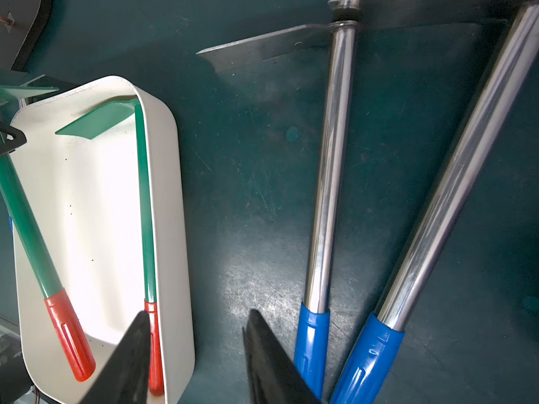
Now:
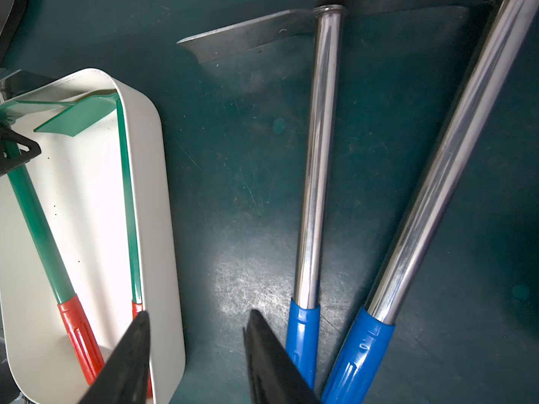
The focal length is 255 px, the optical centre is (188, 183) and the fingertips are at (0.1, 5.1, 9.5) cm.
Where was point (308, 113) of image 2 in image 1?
[322, 123]
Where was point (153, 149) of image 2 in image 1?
[168, 153]
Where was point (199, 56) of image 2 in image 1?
[216, 65]
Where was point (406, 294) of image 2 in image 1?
[416, 301]
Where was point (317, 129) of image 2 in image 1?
[331, 138]
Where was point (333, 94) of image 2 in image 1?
[347, 105]
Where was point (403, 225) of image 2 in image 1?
[414, 234]
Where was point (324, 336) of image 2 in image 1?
[333, 341]
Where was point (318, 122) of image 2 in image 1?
[331, 130]
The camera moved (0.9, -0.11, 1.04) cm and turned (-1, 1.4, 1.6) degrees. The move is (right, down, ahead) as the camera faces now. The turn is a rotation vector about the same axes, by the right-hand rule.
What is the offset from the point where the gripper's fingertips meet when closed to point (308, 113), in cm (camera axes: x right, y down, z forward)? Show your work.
In image 1: (322, 123)
Lens distortion: small
Without the rotation = (322, 123) rotated by (1, -1.4, -1.6) degrees = (313, 115)
Disparity in x = 313 - 308 = 5 px, too small to triangulate
Depth by eye ≈ 24.2 cm
Right of the camera ≈ 11.4 cm
Down from the camera ≈ -6.1 cm
Offset = (right, down, depth) - fingertips = (11.4, -6.1, 24.2) - (0.1, 5.1, 9.5) = (11.3, -11.2, 14.7) cm
Between the fingers? no
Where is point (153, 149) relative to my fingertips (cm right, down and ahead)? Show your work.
In image 1: (168, 153)
Lens distortion: small
Without the rotation = (168, 153) rotated by (1, -1.4, -1.6) degrees = (161, 149)
Disparity in x = 161 - 153 = 8 px, too small to triangulate
Depth by eye ≈ 27.4 cm
Right of the camera ≈ -3.8 cm
Down from the camera ≈ -3.4 cm
Offset = (right, down, depth) - fingertips = (-3.8, -3.4, 27.4) - (0.1, 5.1, 9.5) = (-3.9, -8.5, 17.9) cm
Between the fingers? no
